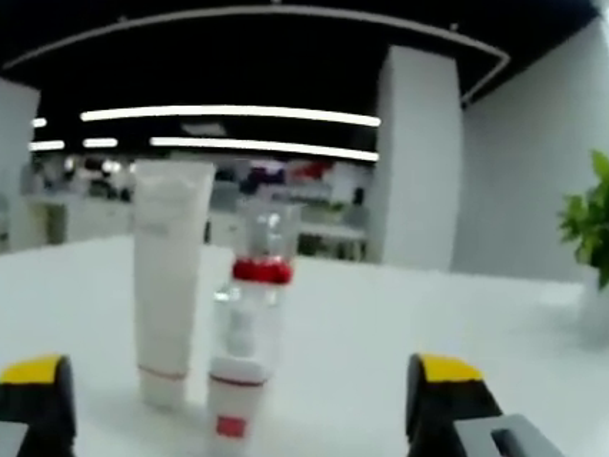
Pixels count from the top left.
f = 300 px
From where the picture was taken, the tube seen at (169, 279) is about 0.18 m away.
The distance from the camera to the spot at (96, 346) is 0.25 m.
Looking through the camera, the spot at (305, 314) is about 0.47 m away.
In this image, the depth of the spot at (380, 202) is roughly 2.91 m.
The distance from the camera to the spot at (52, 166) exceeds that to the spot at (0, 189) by 0.97 m.
